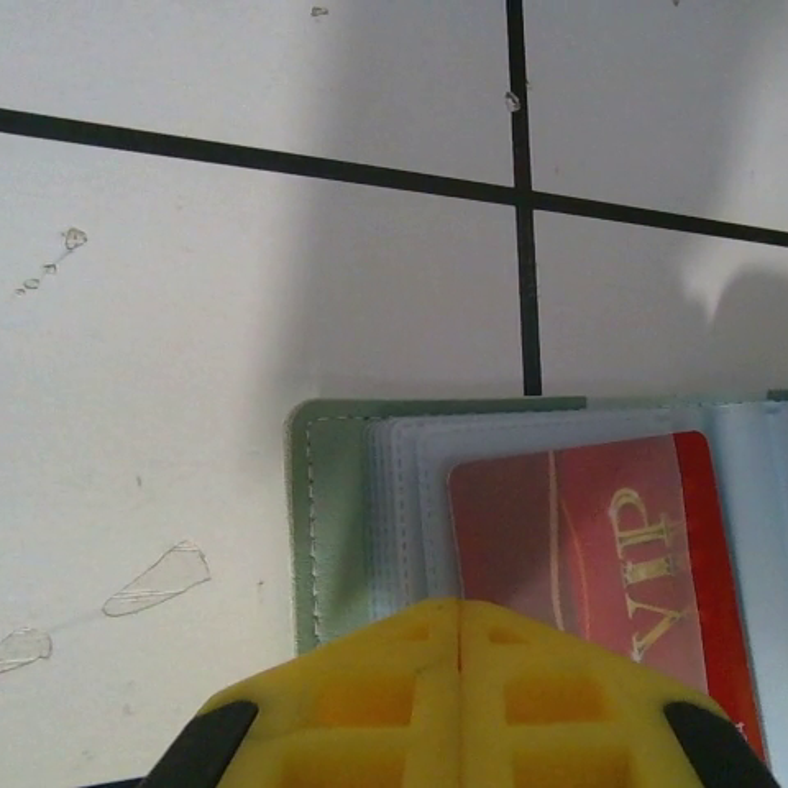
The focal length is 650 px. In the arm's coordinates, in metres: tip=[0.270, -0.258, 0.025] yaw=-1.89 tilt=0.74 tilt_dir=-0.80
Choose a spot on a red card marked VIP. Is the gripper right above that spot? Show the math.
Red card marked VIP: pixel (578, 526)
Spot straight below the gripper: (410, 616)
Gap right in the image ≈ 0.024 m
Gap up in the image ≈ 0.015 m
Image right, in the arm's axes = (cos(yaw), sin(yaw)) = (cos(-1.89), sin(-1.89)) = (-0.314, -0.949)
Image up, in the arm's axes = (-sin(yaw), cos(yaw)) = (0.949, -0.314)
Move = gap right × image right + gap up × image up = 0.024 × (-0.314, -0.949) + 0.015 × (0.949, -0.314) = (0.007, -0.027) m
Target = tip + move = (0.270, -0.258) + (0.007, -0.027) = (0.277, -0.285) m
Distance to move = √(0.007² + (-0.027)²) = 0.028 m
Lined up (within 0.02 m)? 0.028 ≥ 0.02, so no
